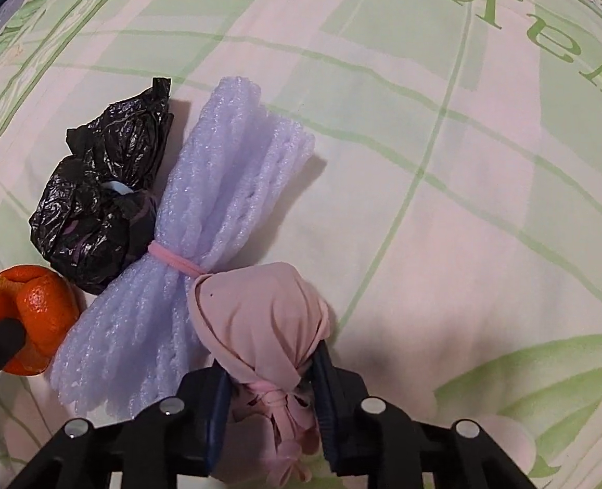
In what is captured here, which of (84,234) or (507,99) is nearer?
(84,234)

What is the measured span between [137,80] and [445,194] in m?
0.203

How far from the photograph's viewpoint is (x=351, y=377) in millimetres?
93

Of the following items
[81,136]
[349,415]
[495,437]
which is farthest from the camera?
[81,136]

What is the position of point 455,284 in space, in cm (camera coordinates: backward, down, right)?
(-12.0, 1.5, 6.4)

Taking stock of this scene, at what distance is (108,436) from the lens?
0.203 ft

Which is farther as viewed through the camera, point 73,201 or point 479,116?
point 479,116

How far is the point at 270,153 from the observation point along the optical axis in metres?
0.125

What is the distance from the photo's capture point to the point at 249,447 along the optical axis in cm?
9.2

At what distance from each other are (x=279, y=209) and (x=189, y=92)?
0.098 meters

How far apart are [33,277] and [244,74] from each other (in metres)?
0.160

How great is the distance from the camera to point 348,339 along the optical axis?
0.397 feet

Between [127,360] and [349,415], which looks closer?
[349,415]

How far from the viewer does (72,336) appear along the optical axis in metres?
0.095

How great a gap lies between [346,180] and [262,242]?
0.045 meters

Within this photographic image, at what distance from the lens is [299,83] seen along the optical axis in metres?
0.155

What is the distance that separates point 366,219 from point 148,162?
0.336 feet

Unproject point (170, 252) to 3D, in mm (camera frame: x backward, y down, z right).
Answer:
(-111, 3, -48)

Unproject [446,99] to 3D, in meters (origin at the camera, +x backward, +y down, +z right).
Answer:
(-0.140, -0.075, 0.075)

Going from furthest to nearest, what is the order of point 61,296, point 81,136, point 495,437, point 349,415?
1. point 81,136
2. point 61,296
3. point 495,437
4. point 349,415

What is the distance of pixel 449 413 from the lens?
107 millimetres

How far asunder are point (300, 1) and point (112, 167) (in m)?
0.164

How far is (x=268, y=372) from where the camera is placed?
0.306 feet
